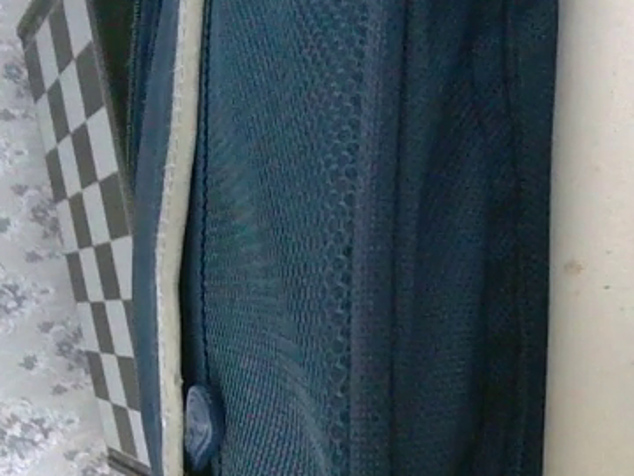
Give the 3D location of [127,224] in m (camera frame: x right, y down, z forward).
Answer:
(-0.117, -0.007, 0.438)

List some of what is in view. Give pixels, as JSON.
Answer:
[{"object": "bag", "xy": [280, 235]}]

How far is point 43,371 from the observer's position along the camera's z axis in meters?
0.594

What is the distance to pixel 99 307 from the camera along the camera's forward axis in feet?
1.698

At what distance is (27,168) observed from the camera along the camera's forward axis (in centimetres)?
59.4

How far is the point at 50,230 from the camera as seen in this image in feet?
1.975

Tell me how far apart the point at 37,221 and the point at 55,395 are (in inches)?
5.91

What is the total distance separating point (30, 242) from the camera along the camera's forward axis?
59.3 centimetres

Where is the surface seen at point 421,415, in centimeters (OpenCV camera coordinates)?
(1.2, 2.0, 7.6)

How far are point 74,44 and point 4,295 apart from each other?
0.231 m

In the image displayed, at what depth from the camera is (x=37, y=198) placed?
59.8 cm

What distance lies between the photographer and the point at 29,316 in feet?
1.935

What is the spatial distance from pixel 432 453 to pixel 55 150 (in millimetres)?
519

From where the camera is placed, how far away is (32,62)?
0.550m

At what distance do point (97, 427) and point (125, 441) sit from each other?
11.1 cm
